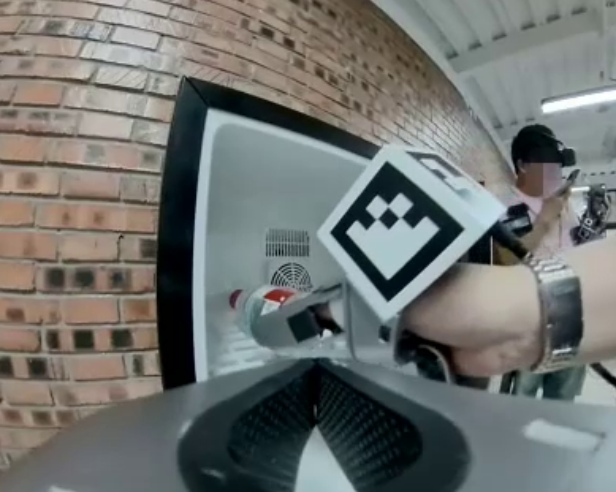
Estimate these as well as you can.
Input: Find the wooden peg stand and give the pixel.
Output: The camera can't see the wooden peg stand from here.
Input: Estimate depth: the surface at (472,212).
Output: 3.6 in.
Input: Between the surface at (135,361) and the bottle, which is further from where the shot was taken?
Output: It's the surface at (135,361).
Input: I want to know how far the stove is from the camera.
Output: I don't see any stove in this image.
